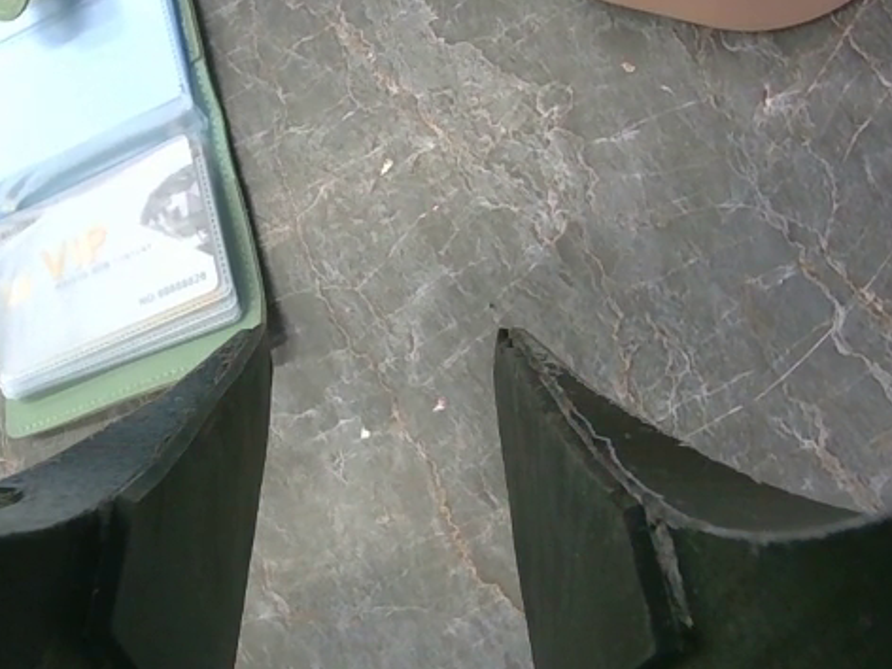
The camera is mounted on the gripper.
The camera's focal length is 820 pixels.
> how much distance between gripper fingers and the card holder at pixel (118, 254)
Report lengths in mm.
140 millimeters.
